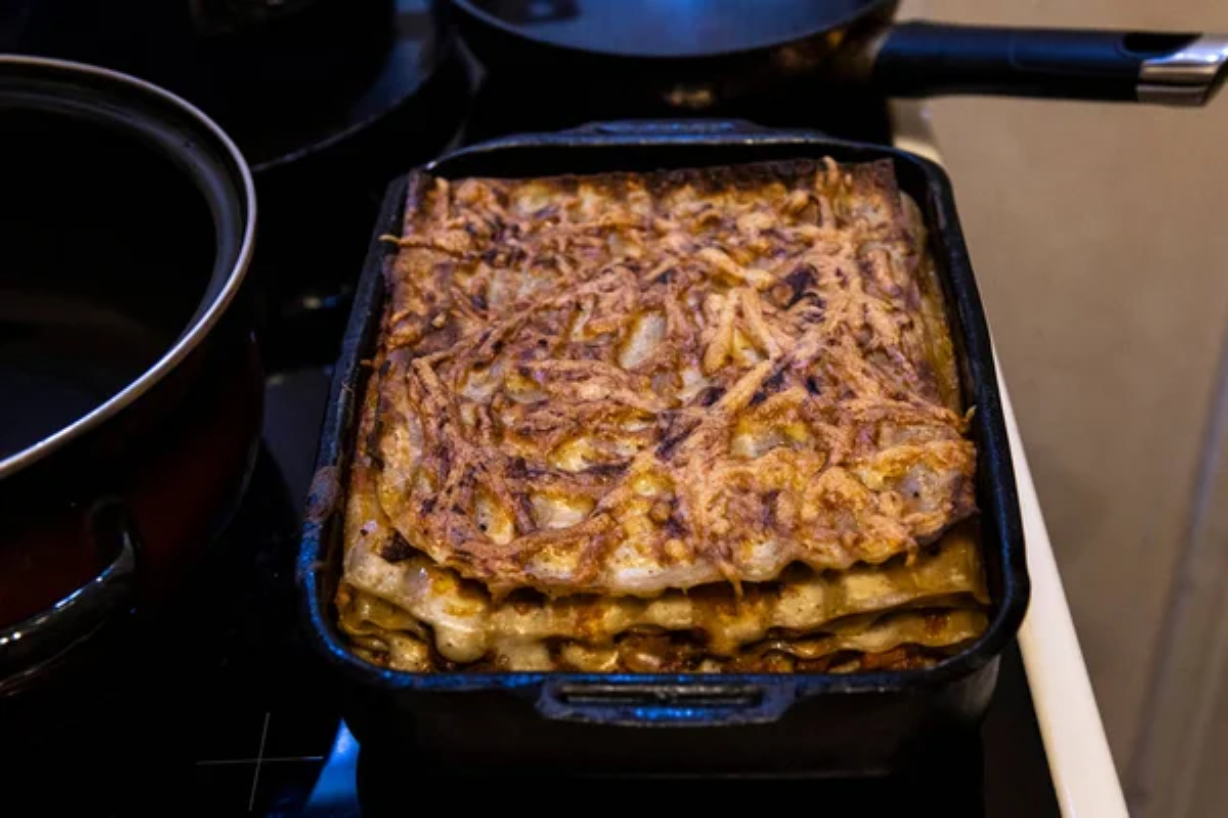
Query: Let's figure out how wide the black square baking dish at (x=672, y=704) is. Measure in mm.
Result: 259 mm
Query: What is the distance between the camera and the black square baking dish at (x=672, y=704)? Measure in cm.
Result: 67.7 cm
